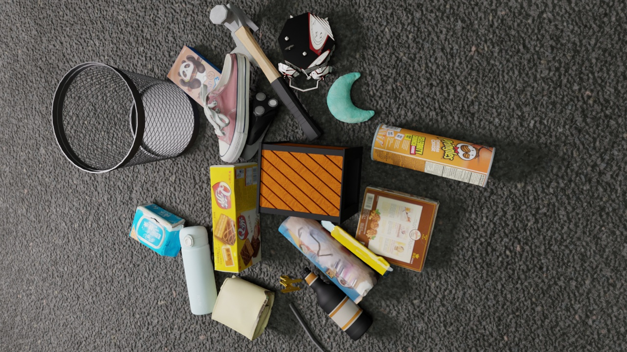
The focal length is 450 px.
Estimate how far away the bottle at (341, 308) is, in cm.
96.2
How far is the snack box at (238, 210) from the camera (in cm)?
99.3
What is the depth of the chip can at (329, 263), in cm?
94.7
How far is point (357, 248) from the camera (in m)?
0.905
